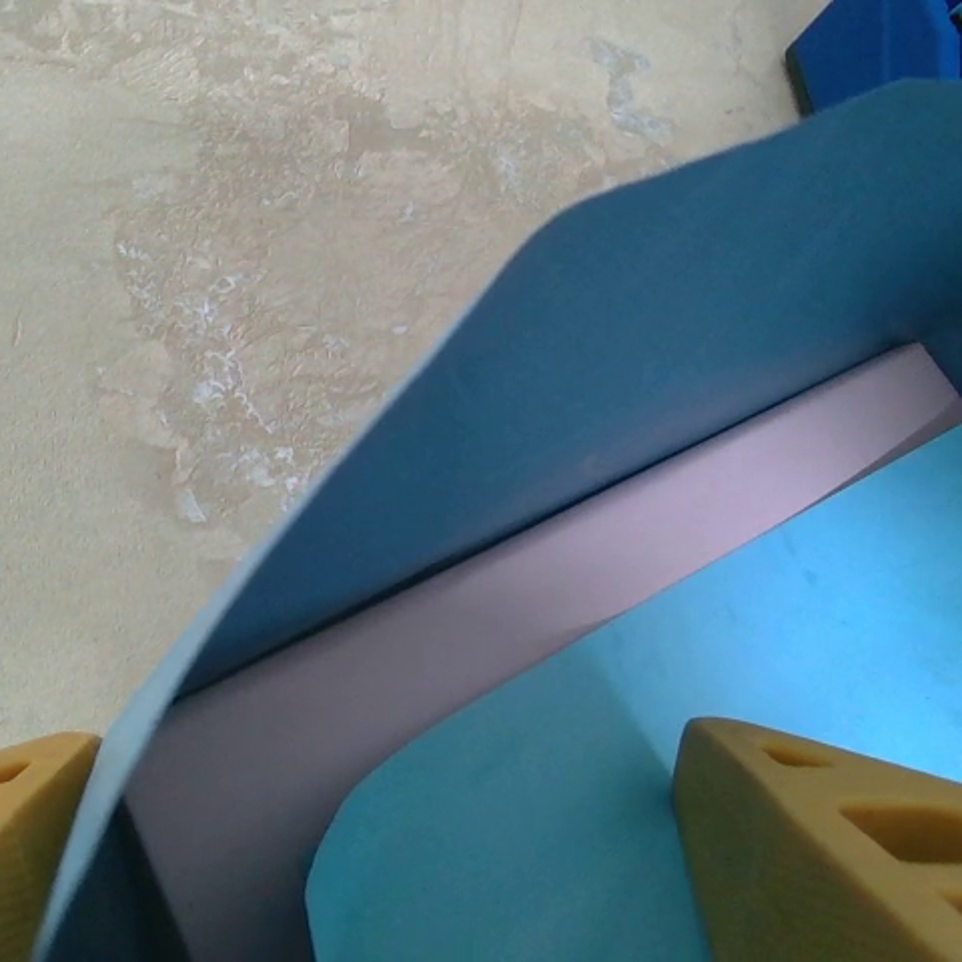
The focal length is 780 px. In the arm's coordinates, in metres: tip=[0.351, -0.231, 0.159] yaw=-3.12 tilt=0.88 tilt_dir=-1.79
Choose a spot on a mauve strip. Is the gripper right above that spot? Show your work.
Mauve strip: pixel (550, 604)
Spot straight below the gripper: (387, 761)
Gap right in the image ≈ 0.019 m
Gap up in the image ≈ 0.019 m
Image right, in the arm's axes = (cos(yaw), sin(yaw)) = (cos(-3.12), sin(-3.12)) = (-1.000, -0.022)
Image up, in the arm's axes = (-sin(yaw), cos(yaw)) = (0.022, -1.000)
Move = gap right × image right + gap up × image up = 0.019 × (-1.000, -0.022) + 0.019 × (0.022, -1.000) = (-0.019, -0.019) m
New position = tip + move = (0.351, -0.231) + (-0.019, -0.019) = (0.332, -0.250) m
Distance to move = √((-0.019)² + (-0.019)²) = 0.027 m
Lined up (within 0.02 m)? 0.027 ≥ 0.02, so no
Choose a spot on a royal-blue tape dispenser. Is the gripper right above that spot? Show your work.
Royal-blue tape dispenser: pixel (880, 49)
Spot straight below the gripper: (387, 761)
Gap right in the image ≈ 0.256 m
Gap up in the image ≈ 0.309 m
Image right, in the arm's axes = (cos(yaw), sin(yaw)) = (cos(-3.12), sin(-3.12)) = (-1.000, -0.022)
Image up, in the arm's axes = (-sin(yaw), cos(yaw)) = (0.022, -1.000)
Move = gap right × image right + gap up × image up = 0.256 × (-1.000, -0.022) + 0.309 × (0.022, -1.000) = (-0.249, -0.315) m
New position = tip + move = (0.351, -0.231) + (-0.249, -0.315) = (0.102, -0.546) m
Distance to move = √((-0.249)² + (-0.315)²) = 0.402 m
Lined up (within 0.02 m)? 0.402 ≥ 0.02, so no
